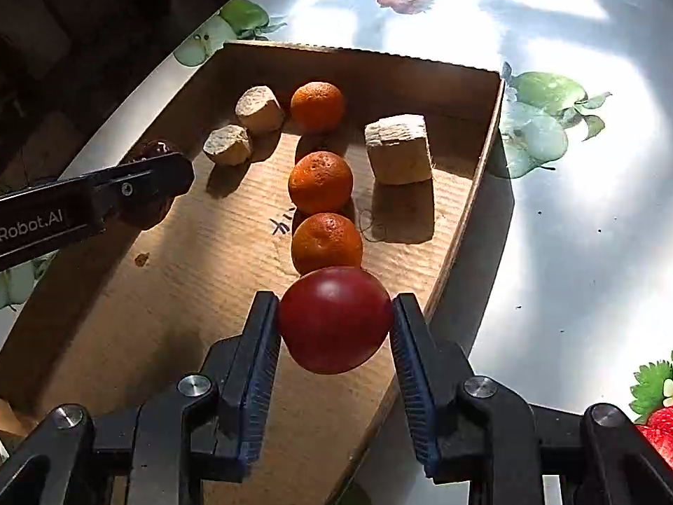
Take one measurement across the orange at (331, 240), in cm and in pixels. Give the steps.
Real span ≈ 3.2 cm
Endpoints: (290, 247), (360, 236)
Apparent span = sqrt((360 - 290)^2 + (247 - 236)^2) = 71 px
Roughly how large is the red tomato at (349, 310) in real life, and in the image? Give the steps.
Real span ≈ 3.1 cm
Endpoints: (285, 343), (387, 292)
Apparent span = sqrt((387 - 285)^2 + (343 - 292)^2) = 114 px
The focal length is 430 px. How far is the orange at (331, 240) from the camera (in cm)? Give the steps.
Depth = focal length * real span / apparent span = 430 * 3.2 / 71 = 19.4 cm
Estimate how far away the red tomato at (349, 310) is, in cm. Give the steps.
Depth = focal length * real span / apparent span = 430 * 3.1 / 114 = 11.7 cm
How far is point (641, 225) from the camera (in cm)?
17.2
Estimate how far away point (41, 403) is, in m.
0.206
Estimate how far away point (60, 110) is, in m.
1.417
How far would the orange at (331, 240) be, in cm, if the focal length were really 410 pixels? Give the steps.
Depth = focal length * real span / apparent span = 410 * 3.2 / 71 = 18.5 cm
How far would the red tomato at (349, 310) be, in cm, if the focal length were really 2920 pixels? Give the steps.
Depth = focal length * real span / apparent span = 2920 * 3.1 / 114 = 79.4 cm
